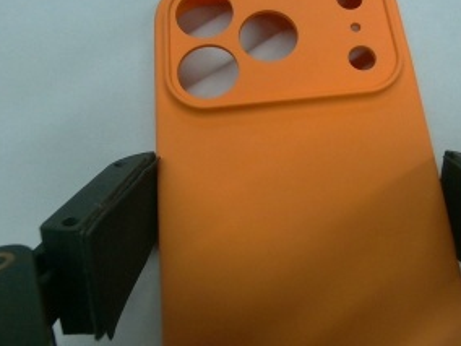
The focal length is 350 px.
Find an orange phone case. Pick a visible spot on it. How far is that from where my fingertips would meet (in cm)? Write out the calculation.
Where the fingertips would meet: at (293, 171), depth ≈ 11.2 cm
Orange phone case: at (310, 260), depth ≈ 8.0 cm
Ahead = object depth - fingertip depth = 8.0 - 11.2 = -3.2 cm
Right of the fingertips ≈ 0.1 cm
Down from the fingertips ≈ 1.9 cm
Straight-line distance = sqrt(ahead^2 + right^2 + down^2) = sqrt((-3.2)^2 + 0.1^2 + 1.9^2) = 3.7 cm
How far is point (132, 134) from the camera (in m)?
0.107
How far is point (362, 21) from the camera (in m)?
0.092
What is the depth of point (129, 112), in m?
0.109
